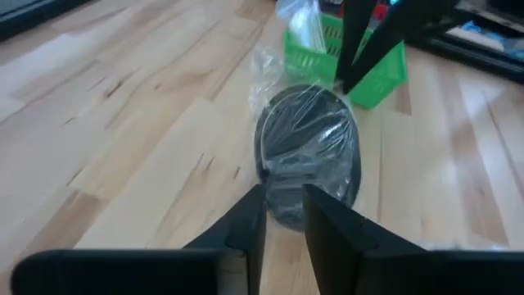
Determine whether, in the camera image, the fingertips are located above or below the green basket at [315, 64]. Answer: Below.
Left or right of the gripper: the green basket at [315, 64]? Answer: Right.
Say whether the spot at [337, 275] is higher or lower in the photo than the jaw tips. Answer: Lower.
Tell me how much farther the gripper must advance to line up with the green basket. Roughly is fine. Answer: About 238 mm.
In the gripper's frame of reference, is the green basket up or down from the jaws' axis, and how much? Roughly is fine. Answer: 44 mm up.
